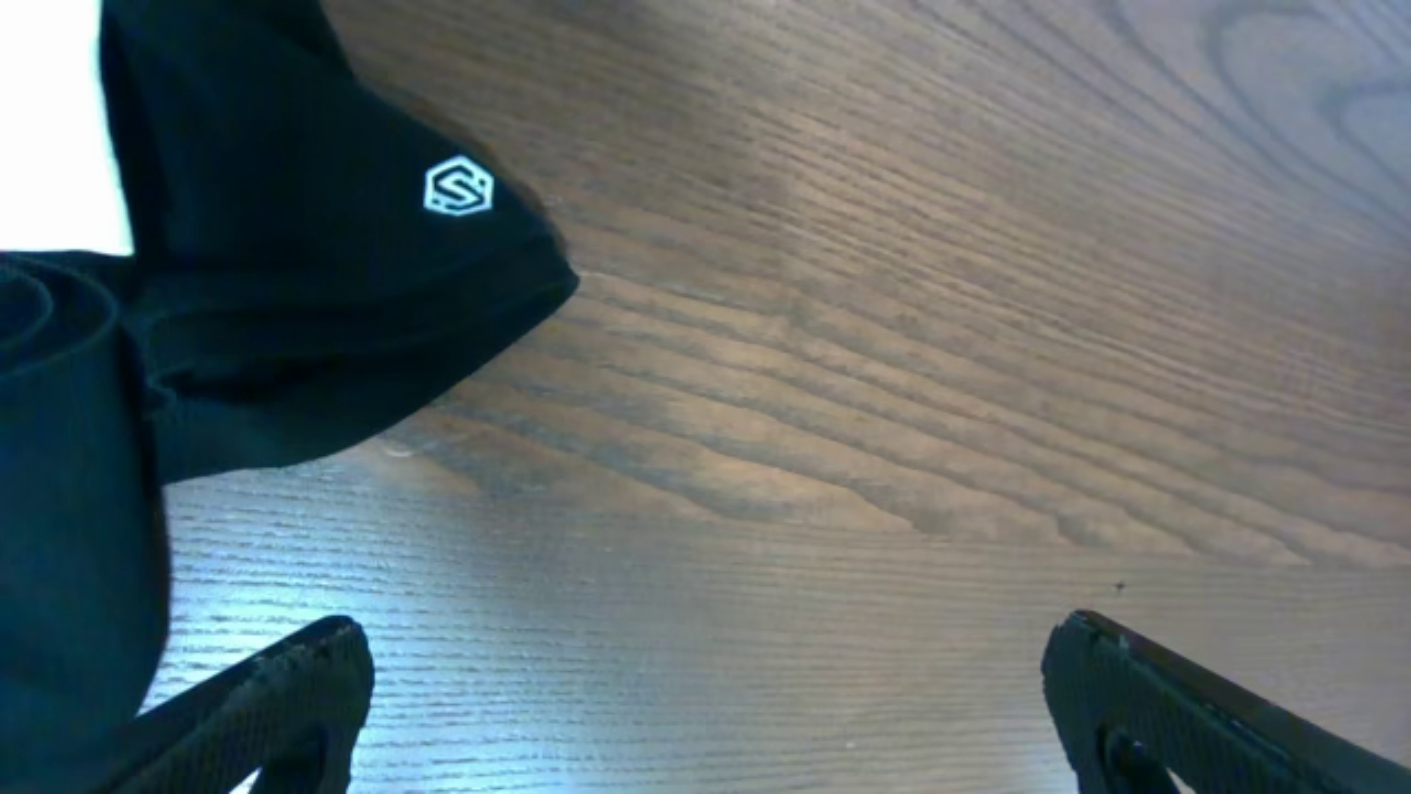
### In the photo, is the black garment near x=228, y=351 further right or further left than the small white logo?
left

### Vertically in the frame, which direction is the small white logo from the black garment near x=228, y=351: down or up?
up

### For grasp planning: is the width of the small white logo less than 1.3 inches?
yes

